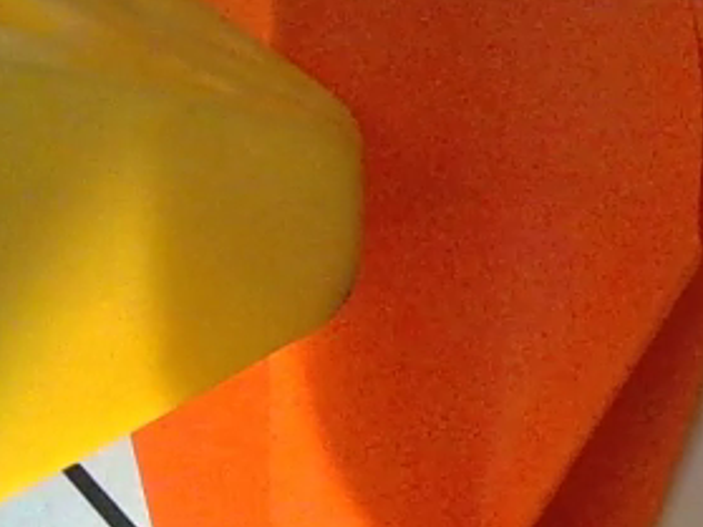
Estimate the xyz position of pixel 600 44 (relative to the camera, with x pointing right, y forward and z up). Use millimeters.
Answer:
(21, 81, 18)

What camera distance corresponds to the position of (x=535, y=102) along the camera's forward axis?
85mm

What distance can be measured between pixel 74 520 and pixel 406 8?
0.099m

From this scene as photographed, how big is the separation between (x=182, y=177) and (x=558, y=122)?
0.034 meters

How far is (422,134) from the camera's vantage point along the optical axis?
0.094m

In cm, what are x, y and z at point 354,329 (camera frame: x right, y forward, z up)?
(0.0, 10.1, -0.7)

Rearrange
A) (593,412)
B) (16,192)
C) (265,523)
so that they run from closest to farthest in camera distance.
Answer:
(16,192) < (593,412) < (265,523)

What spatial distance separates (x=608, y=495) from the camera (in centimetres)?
8.4

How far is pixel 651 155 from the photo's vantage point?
0.078 metres

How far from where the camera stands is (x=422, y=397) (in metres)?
0.096

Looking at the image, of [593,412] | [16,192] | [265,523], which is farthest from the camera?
[265,523]

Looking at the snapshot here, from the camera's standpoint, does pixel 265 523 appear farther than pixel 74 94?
Yes

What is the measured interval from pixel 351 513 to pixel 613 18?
5.6 centimetres

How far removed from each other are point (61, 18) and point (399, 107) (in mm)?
35

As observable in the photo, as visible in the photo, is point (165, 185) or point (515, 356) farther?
point (515, 356)

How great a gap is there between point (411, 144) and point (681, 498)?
40 millimetres

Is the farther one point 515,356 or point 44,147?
point 515,356

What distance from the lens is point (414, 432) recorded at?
9.6cm

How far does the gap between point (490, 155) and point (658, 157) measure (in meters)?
0.016

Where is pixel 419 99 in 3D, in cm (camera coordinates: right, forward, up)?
(0.7, 9.3, 1.5)

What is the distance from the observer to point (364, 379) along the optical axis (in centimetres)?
10.1

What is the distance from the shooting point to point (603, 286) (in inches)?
3.20

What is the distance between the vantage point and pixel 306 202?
2.90 inches
